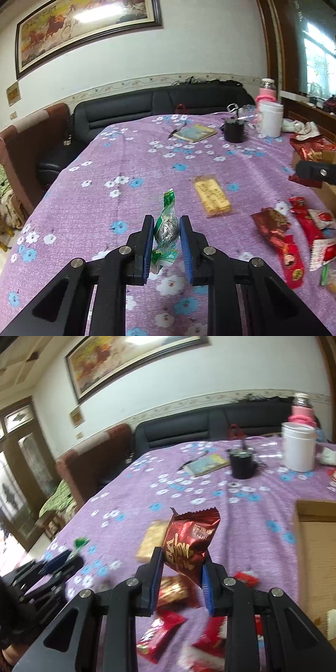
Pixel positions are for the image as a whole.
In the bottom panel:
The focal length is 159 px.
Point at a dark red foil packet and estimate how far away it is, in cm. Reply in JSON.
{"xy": [191, 540], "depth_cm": 10.1}
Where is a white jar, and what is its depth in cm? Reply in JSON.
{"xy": [300, 450], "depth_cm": 26.2}
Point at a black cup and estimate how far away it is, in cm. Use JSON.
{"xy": [243, 465], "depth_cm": 31.3}
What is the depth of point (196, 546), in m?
0.099
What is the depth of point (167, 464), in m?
0.508
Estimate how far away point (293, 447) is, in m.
0.271
